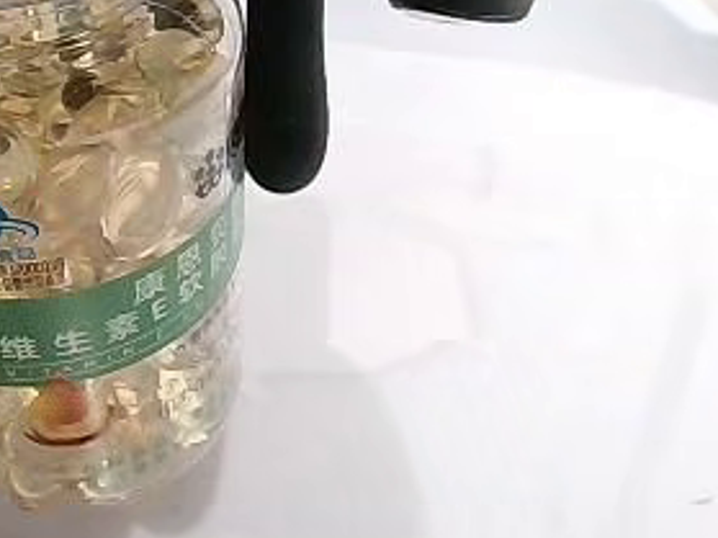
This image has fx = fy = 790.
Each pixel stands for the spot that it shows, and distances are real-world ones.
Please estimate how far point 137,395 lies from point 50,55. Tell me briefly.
4.9cm
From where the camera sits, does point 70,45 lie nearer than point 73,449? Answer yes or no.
yes
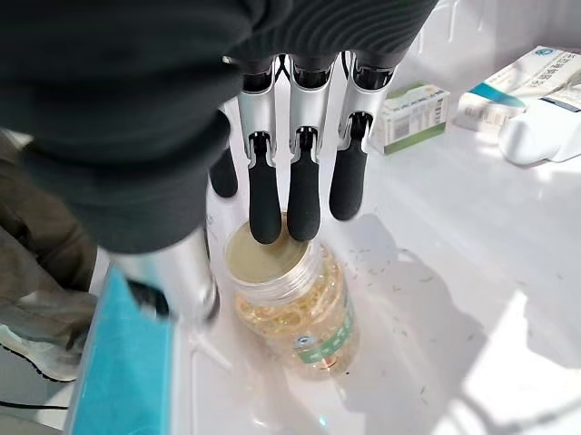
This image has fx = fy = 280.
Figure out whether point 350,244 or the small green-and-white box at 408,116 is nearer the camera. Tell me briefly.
Point 350,244, it seems.
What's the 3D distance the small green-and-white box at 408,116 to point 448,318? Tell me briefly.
Roughly 18.4cm in a straight line.
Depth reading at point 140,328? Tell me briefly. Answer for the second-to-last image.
Estimated at 9.8cm.
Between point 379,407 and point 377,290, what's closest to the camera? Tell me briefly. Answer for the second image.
Point 379,407 is closer.
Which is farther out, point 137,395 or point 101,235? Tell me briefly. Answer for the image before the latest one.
Point 137,395 lies farther out.
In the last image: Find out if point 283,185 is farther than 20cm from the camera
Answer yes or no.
yes
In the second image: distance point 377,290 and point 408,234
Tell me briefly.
roughly 5.1cm
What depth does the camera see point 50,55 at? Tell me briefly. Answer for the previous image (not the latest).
The depth is 7.6cm.
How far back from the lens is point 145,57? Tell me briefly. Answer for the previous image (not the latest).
The depth is 8.0cm.
